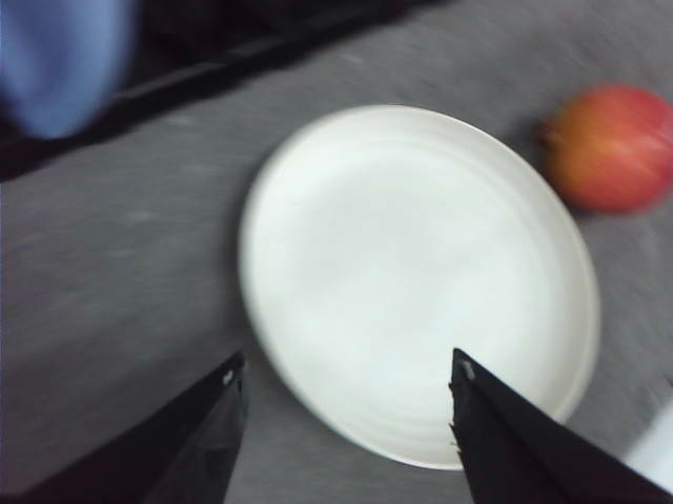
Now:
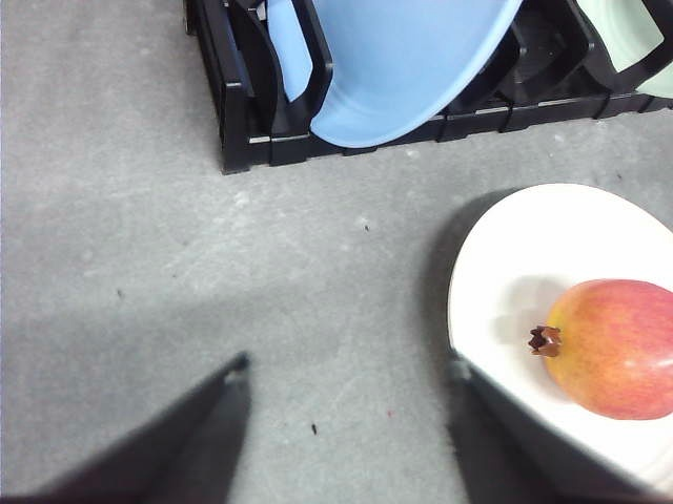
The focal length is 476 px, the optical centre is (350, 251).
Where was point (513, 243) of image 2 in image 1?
[321, 193]
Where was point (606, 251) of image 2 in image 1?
[428, 174]
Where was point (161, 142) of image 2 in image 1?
out of view
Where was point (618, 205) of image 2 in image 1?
[427, 121]
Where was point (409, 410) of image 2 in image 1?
hidden
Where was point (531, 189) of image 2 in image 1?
[324, 129]
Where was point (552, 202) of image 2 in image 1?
[353, 137]
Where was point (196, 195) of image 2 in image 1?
out of view
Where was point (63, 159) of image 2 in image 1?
out of view
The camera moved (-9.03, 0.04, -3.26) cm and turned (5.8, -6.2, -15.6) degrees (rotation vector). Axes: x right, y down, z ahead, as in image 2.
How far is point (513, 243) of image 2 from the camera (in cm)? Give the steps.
Same point in image 1: (321, 193)
Lens distortion: small
Corrected for the turn = (321, 193) rotated by (-5.8, 6.2, 15.6) degrees = (382, 242)
Parallax in x = 382 - 513 = -131 px
Pixels from centre = 382 - 350 = 32 px
Depth = (focal length × move right - pixels from centre × move ahead) / parallax = (476 × (-9.03) - 32 × (-3.26)) / (-131) = (-4298.28 - (-104.32)) / (-131) = -4193.96 / (-131) = 32.0 cm
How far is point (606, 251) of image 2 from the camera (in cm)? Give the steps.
Same point in image 1: (428, 174)
Lens distortion: small
Corrected for the turn = (428, 174) rotated by (-5.8, 6.2, 15.6) degrees = (492, 252)
Parallax in x = 492 - 606 = -114 px
Pixels from centre = 492 - 350 = 142 px
Depth = (focal length × move right - pixels from centre × move ahead) / parallax = (476 × (-9.03) - 142 × (-3.26)) / (-114) = (-4298.28 - (-462.92)) / (-114) = -3835.36 / (-114) = 33.6 cm
